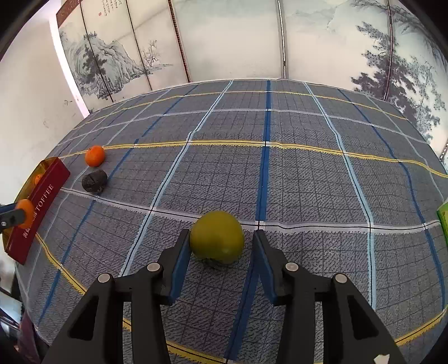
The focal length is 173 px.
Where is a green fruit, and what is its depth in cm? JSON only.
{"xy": [217, 236], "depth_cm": 10.1}
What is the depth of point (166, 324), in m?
0.091
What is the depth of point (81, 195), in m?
0.199
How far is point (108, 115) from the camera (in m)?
0.461
